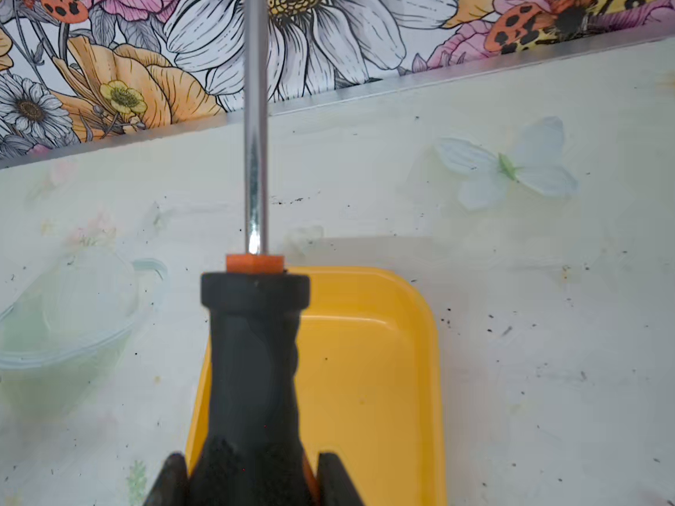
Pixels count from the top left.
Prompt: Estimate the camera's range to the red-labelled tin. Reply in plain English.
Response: This photo doesn't show any red-labelled tin.

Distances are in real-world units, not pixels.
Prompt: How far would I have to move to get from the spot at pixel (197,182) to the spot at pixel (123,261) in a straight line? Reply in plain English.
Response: I get 0.123 m.

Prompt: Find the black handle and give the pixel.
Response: (253,366)

